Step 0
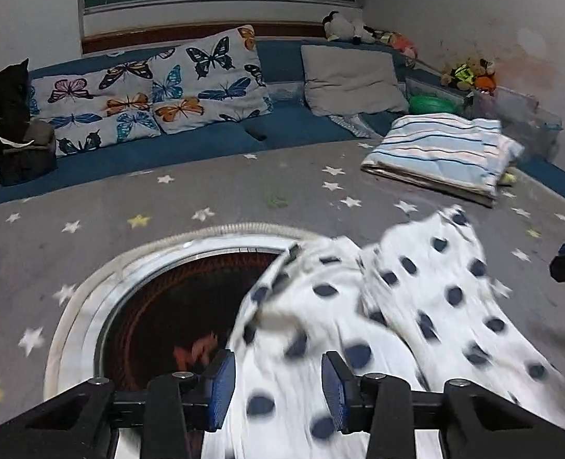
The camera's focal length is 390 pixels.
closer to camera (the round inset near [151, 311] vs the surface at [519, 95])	The round inset near [151, 311].
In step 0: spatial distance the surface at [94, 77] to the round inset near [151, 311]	1.58 meters.
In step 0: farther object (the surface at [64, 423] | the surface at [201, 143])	The surface at [201, 143].
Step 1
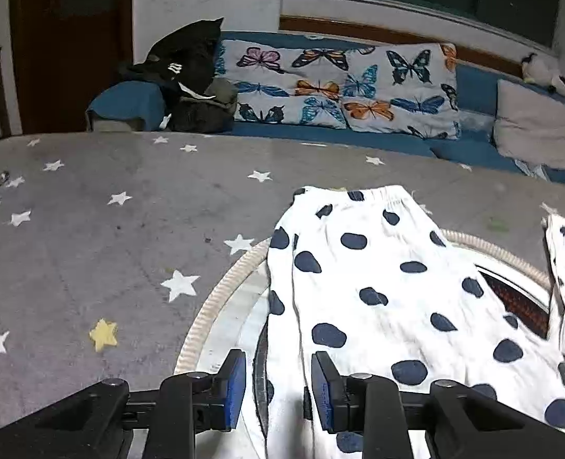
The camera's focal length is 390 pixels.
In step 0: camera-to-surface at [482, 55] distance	1.77 meters.
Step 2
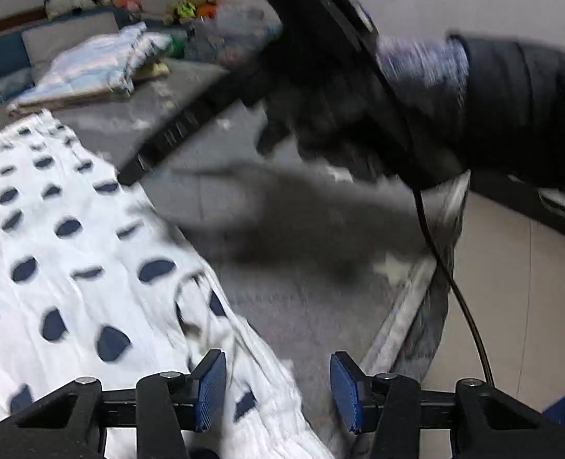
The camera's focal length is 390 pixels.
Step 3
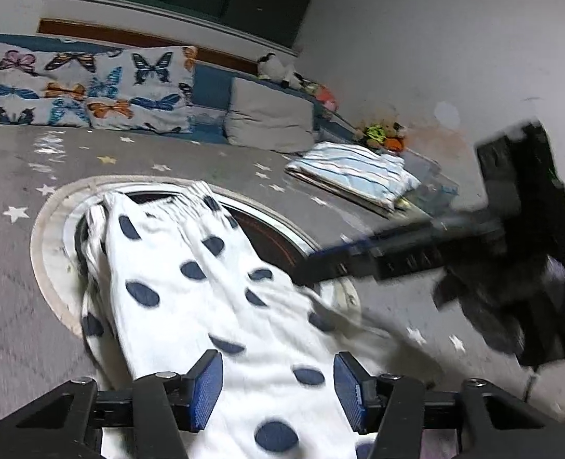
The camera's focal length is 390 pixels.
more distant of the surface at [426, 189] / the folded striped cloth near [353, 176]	The surface at [426, 189].
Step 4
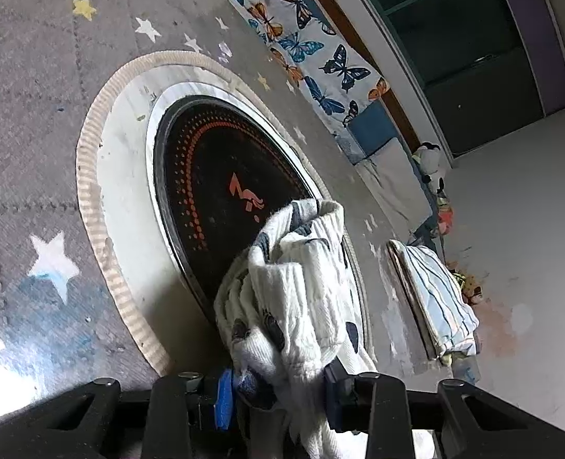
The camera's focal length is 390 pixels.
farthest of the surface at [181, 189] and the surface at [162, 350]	The surface at [181, 189].
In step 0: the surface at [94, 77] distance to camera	1.50 meters.
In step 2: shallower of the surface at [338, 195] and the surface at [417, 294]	The surface at [417, 294].
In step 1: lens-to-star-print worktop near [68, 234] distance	0.27 meters.
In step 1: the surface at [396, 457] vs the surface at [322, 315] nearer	The surface at [396, 457].
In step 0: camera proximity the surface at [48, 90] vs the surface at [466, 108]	The surface at [48, 90].
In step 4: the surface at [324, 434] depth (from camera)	0.12 meters.
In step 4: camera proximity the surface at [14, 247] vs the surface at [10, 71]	The surface at [14, 247].
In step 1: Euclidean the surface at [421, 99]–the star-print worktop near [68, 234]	1.67 meters.
